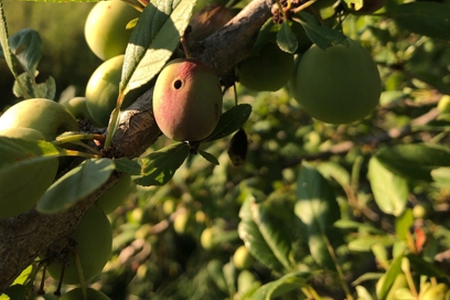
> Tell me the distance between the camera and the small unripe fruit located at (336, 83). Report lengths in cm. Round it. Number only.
25
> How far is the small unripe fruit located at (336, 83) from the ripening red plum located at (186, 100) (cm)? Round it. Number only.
6
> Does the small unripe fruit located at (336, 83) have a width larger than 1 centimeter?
yes
